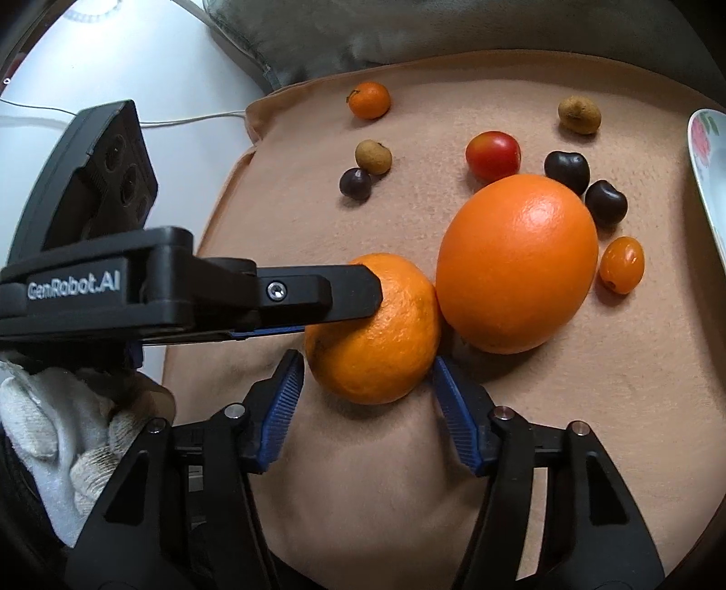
From the viewpoint, the spot at pixel (424,214) is farther than the spot at pixel (535,360) by approximately 5.3 cm.
The spot at pixel (390,341) sits 10.0 cm from the camera.
In this image, the depth of the spot at pixel (404,407) is roughly 13.5 cm.
The spot at pixel (210,112) appears at a camera distance of 24.4 cm.
Straight-line distance, the spot at pixel (535,360) to the spot at pixel (390,341): 7.1 cm.
The straight-line distance between the spot at pixel (404,407) and the spot at pixel (424,214) is 11.0 cm.
The estimated distance from the spot at pixel (210,112) to the spot at pixel (553,122) is 34.1 cm.
The depth of the spot at pixel (553,122) is 12.9 cm.
